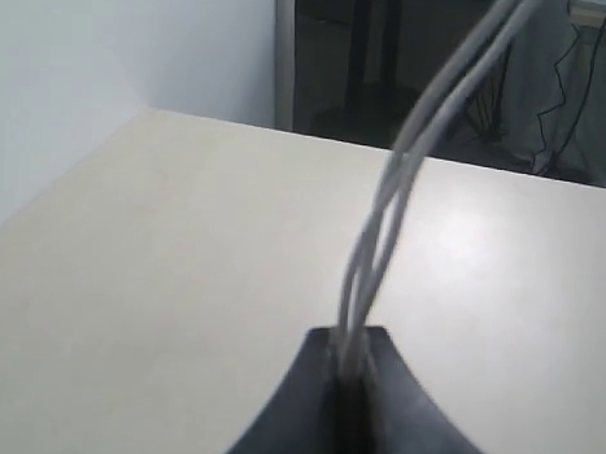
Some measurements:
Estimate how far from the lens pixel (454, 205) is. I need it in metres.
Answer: The camera is 0.749 m from pixel (454, 205).
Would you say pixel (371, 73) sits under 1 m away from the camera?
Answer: No.
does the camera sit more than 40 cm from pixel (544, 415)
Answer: Yes.
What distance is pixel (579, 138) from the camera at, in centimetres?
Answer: The camera is 200.1 cm from pixel (579, 138).
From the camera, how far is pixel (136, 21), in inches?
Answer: That's 33.7 in.
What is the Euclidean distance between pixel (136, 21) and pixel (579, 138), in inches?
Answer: Best guess: 62.6 in.
